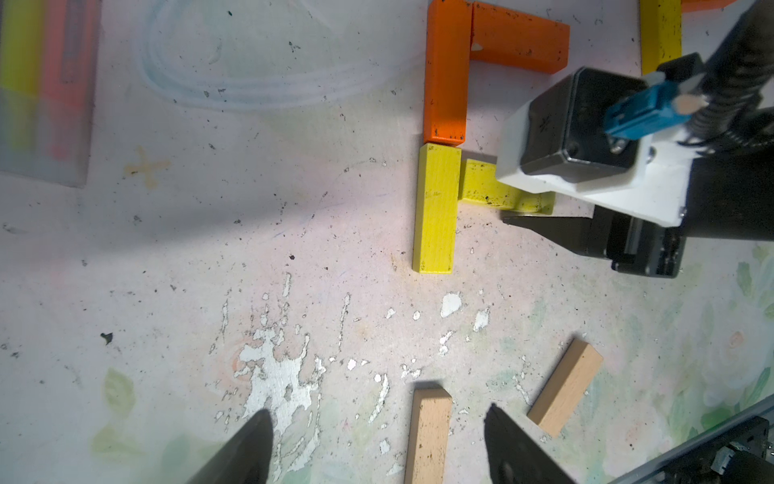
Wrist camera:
The tan plank near column 554, row 405 measures 3.8 centimetres across.
The yellow block near column 433, row 224 measures 3.2 centimetres across.
By my estimate, the tan plank near column 554, row 405 is 26.3 centimetres from the camera.
In the real world, the longest dimension of the tan plank near column 554, row 405 is about 8.9 centimetres.
From the tan plank near column 554, row 405 to the orange block near column 517, row 39 it is 30.2 centimetres.
